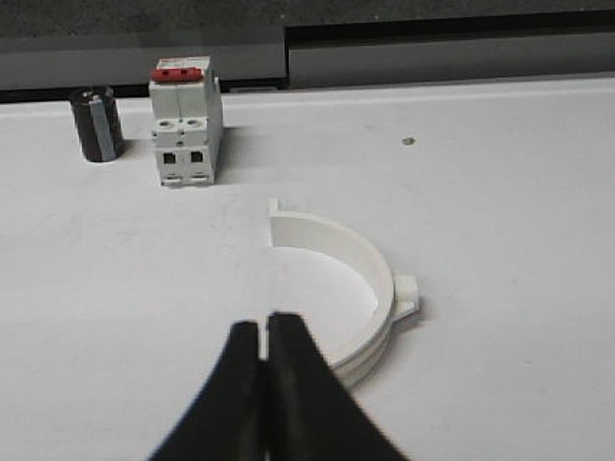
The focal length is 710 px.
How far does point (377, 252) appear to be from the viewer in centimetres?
36.5

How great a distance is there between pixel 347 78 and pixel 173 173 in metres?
0.186

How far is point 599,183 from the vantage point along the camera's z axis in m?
0.441

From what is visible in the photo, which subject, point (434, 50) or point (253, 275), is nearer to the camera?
point (253, 275)

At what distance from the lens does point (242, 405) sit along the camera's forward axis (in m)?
0.087

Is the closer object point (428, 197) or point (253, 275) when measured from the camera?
point (253, 275)

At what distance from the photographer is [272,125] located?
51.8 cm

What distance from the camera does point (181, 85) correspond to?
0.430 meters

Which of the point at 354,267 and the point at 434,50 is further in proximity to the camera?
the point at 434,50

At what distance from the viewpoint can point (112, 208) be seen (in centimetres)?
44.1

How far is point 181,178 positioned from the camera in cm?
45.3

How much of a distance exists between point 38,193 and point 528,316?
311 millimetres

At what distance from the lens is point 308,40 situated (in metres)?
0.555

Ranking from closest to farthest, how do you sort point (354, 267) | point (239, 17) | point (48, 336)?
point (48, 336)
point (354, 267)
point (239, 17)

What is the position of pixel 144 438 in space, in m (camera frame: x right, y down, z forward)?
(-0.069, 0.088, 0.303)

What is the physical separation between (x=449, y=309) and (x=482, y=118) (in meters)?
0.201

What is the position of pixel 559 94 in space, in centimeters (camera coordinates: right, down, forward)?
(18.7, -10.2, 53.6)

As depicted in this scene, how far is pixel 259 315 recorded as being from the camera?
1.179 ft

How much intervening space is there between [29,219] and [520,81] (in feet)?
1.233

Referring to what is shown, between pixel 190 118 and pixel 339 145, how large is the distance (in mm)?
108

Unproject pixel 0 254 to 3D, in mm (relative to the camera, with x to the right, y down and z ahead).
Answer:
(-180, 14, 409)

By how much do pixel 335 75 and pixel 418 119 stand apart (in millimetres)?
89

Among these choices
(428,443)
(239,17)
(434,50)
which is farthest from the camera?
(434,50)
